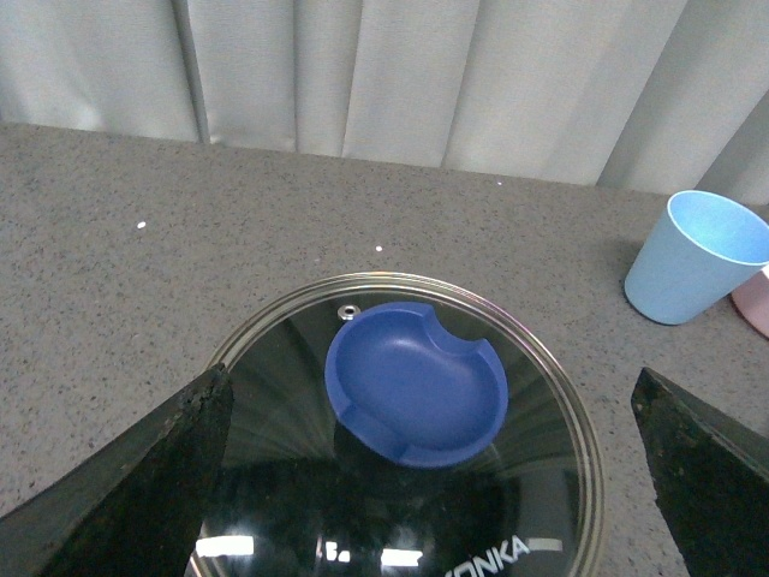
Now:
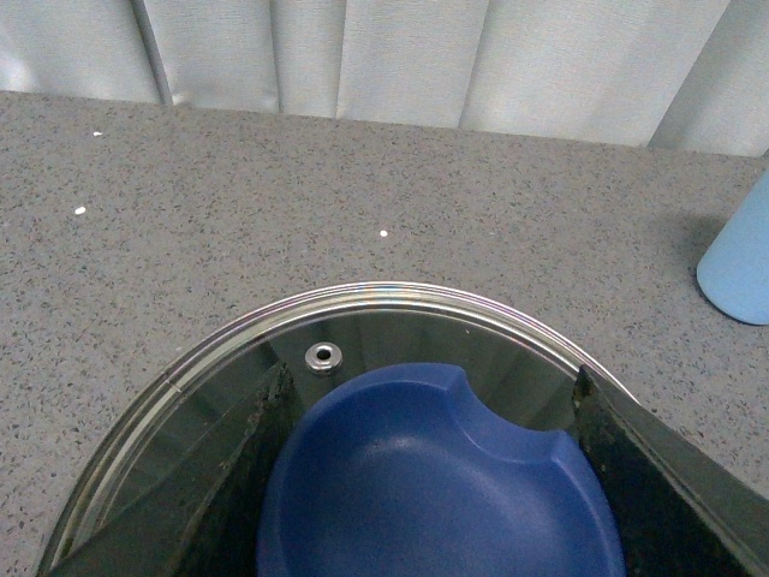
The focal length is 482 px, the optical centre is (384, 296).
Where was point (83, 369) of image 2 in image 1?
[151, 341]
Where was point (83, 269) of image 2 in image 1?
[147, 269]
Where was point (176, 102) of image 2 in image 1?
[213, 142]
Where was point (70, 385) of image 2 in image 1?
[142, 352]
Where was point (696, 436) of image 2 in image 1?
[612, 403]
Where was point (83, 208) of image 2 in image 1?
[144, 223]
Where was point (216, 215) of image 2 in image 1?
[248, 231]
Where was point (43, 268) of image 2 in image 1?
[116, 267]
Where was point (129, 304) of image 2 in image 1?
[183, 296]
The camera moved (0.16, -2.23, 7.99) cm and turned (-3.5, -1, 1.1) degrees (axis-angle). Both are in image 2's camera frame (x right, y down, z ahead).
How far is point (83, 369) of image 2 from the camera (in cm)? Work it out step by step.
Same point in image 1: (151, 341)
Lens distortion: small
Corrected for the turn = (151, 341) rotated by (3.5, 1, -1.1) degrees = (163, 316)
Parallax in x = 163 - 83 = 80 px
Pixels from centre = 163 - 384 = -221 px
Depth = (focal length * move right - pixels from centre * move ahead) / parallax = (482 * 0.16 - (-221) * 7.99) / 80 = (77.12 - (-1765.79)) / 80 = 1842.91 / 80 = 23.0 cm
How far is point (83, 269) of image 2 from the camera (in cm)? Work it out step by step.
Same point in image 1: (147, 269)
Lens distortion: small
Corrected for the turn = (147, 269) rotated by (3.5, 1, -1.1) degrees = (155, 244)
Parallax in x = 155 - 83 = 72 px
Pixels from centre = 155 - 384 = -229 px
Depth = (focal length * move right - pixels from centre * move ahead) / parallax = (482 * 0.16 - (-229) * 7.99) / 72 = (77.12 - (-1829.71)) / 72 = 1906.83 / 72 = 26.5 cm
